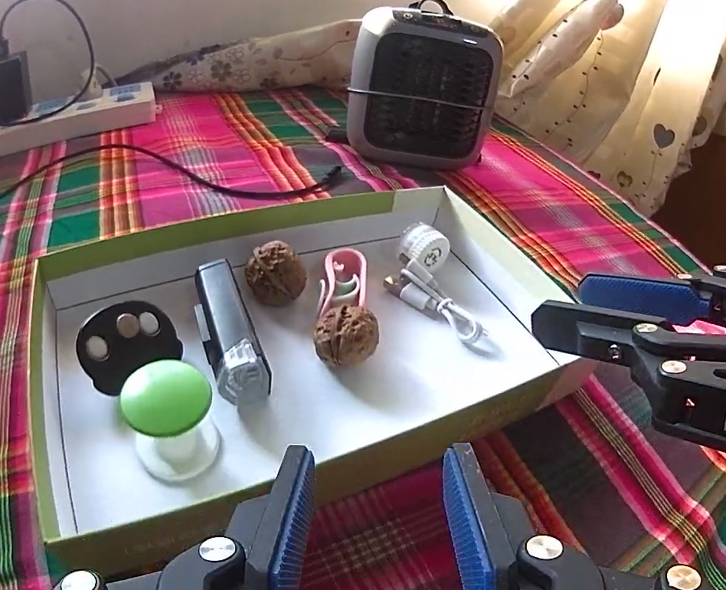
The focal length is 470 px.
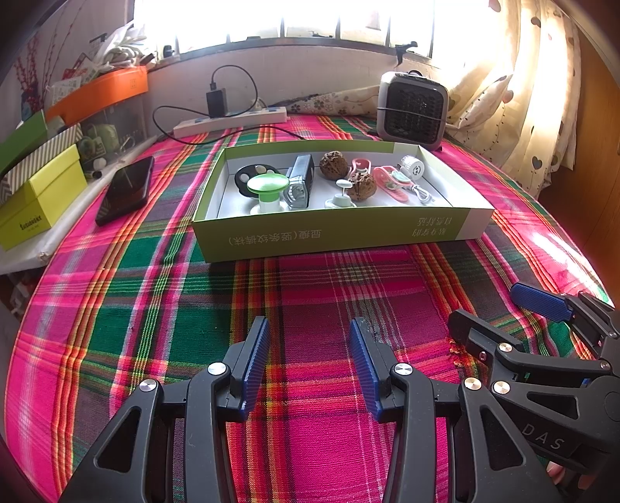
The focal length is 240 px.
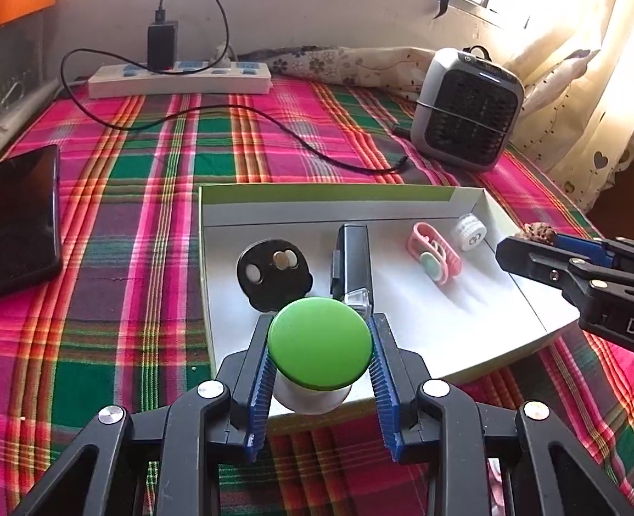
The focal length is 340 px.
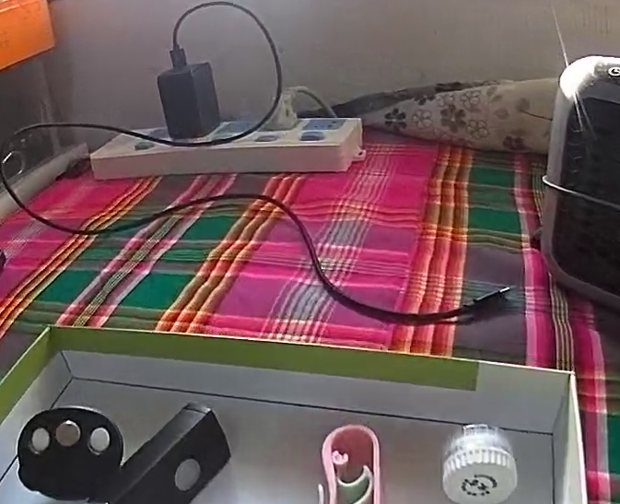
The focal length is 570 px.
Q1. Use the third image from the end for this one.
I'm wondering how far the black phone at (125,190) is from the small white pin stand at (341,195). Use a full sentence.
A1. A straight line from the small white pin stand at (341,195) to the black phone at (125,190) would be 27.1 centimetres long.

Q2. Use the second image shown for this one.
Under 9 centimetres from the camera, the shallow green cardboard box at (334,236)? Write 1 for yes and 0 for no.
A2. 0

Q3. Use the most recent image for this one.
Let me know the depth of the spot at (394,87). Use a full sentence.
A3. The spot at (394,87) lies at roughly 54.7 centimetres from the camera.

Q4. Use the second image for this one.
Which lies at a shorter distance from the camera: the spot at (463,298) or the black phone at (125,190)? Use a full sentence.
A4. Looking at the spot at (463,298) and the black phone at (125,190), what sits nearer the lens is the spot at (463,298).

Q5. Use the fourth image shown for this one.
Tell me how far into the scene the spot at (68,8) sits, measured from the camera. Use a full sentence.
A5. Measured from the camera, the spot at (68,8) is 60.0 centimetres away.

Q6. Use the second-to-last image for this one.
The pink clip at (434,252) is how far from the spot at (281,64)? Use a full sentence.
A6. The spot at (281,64) and the pink clip at (434,252) are 41.2 centimetres apart.

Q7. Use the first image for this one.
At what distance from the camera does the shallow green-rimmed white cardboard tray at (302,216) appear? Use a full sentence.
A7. From where the picture was taken, the shallow green-rimmed white cardboard tray at (302,216) is about 25.4 centimetres away.

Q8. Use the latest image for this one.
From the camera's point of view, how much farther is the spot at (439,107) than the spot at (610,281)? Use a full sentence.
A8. Subtracting the depth of the spot at (610,281) from that of the spot at (439,107) gives 23.2 centimetres.

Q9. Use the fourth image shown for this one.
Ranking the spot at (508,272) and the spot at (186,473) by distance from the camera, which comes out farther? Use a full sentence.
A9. Given the spot at (508,272) and the spot at (186,473), the farther one from the lens is the spot at (508,272).

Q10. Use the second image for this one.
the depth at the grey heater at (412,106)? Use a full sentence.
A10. The camera is separated from the grey heater at (412,106) by 29.6 centimetres.

